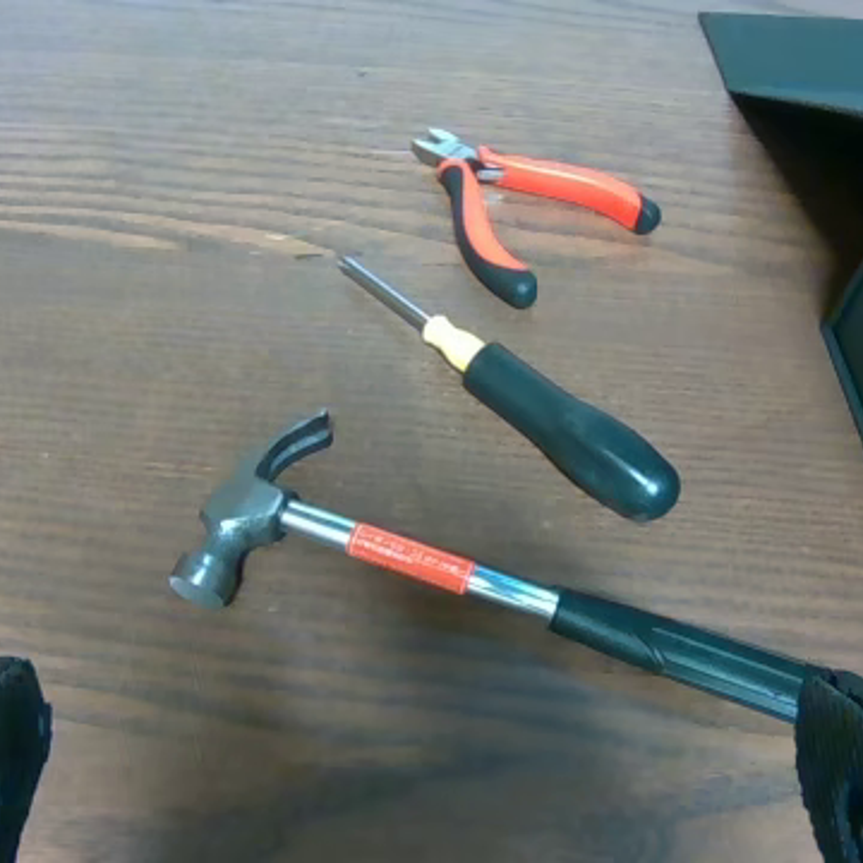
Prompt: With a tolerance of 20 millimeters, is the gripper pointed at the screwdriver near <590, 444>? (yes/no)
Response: No.

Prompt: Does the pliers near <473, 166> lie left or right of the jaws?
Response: Right.

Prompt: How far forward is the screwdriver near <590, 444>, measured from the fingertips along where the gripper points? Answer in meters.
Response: About 0.136 meters.

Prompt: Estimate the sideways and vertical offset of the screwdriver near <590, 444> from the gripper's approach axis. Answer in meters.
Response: Right: 0.049 meters, down: 0.032 meters.

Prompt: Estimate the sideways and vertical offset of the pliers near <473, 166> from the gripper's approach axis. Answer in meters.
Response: Right: 0.019 meters, up: 0.030 meters.

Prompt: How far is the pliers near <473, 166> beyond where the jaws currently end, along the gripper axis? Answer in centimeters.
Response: About 26.8 centimeters.

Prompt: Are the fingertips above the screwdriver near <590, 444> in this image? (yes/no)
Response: No.

